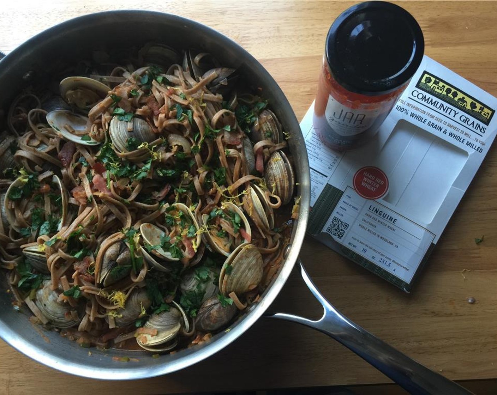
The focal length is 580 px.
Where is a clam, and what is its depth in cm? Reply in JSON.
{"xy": [36, 205], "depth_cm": 55.6}
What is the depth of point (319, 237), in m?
0.596
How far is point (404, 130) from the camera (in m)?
0.618
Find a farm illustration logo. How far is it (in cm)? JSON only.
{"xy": [455, 98], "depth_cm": 62.0}
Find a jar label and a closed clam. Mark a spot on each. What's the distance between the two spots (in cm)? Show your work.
Jar label: pixel (348, 118), depth ≈ 53.3 cm
Closed clam: pixel (280, 176), depth ≈ 53.6 cm
Gap in the image plane ≈ 8.3 cm
Depth gap = 53.6 - 53.3 = 0.3 cm
Distance = √(gap in the image plane² + depth gap²) = √(8.3² + 0.3²) = 8.3 cm
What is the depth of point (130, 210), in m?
0.553
